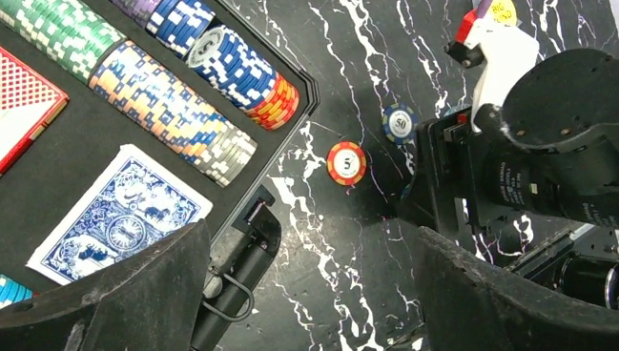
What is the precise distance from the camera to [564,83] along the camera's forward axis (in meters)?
0.197

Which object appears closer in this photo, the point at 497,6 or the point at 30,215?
the point at 30,215

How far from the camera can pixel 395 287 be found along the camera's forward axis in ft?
1.306

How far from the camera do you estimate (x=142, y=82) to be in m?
0.250

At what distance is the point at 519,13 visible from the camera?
48.0cm

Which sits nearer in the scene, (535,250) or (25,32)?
(25,32)

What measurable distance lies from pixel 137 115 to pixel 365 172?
0.691 feet

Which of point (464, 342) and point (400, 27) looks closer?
point (464, 342)

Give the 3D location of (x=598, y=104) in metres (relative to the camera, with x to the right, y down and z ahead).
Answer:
(0.127, -0.031, 0.179)

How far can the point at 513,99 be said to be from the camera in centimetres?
21.6

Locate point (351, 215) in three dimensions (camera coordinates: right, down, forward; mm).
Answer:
(39, 37, 382)

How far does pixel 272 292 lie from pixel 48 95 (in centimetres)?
21.8

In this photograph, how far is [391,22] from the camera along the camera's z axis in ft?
1.340

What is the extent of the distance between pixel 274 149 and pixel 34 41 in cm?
15.8

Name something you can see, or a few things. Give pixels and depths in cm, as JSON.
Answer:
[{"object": "case", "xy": [237, 270], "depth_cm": 31.7}, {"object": "blue deck", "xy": [123, 227], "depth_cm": 25.2}]

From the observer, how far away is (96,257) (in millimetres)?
246

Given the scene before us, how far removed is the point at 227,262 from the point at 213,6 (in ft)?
0.609

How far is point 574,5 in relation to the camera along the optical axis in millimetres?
522
